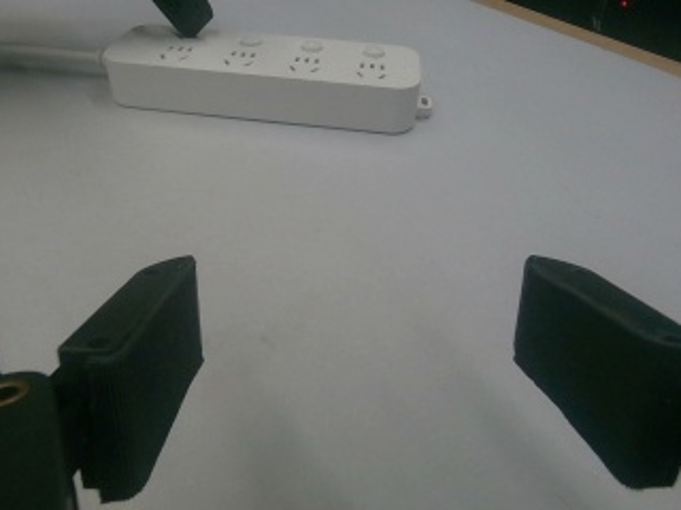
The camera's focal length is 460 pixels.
[request] Along the viewing direction, how far away is the power strip located at column 269, row 69? I need it in centimetres.
[reply] Approximately 28.2 cm.
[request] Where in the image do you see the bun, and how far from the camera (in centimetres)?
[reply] There isn't a bun in this view.
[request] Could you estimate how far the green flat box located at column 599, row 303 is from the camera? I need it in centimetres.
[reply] I don't see a green flat box.
[request] Is pixel column 462, row 321 more in the foreground than pixel column 139, row 192?
[reply] yes
